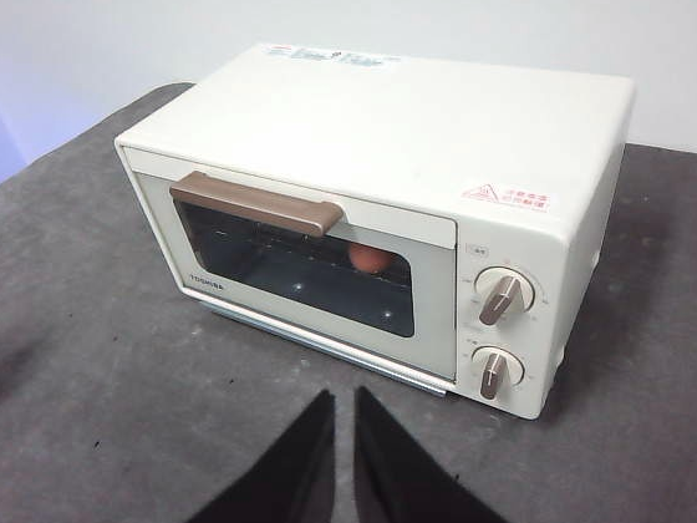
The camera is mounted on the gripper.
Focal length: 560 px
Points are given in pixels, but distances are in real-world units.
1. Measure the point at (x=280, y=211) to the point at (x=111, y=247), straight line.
about 0.407 m
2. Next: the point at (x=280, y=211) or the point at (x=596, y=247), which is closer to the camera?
the point at (x=280, y=211)
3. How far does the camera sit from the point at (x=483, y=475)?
about 0.422 m
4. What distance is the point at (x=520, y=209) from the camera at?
about 0.330 m
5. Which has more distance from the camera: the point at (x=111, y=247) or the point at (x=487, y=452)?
the point at (x=111, y=247)
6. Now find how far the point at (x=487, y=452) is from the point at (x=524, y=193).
about 0.212 m
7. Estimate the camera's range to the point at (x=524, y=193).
about 0.341 m
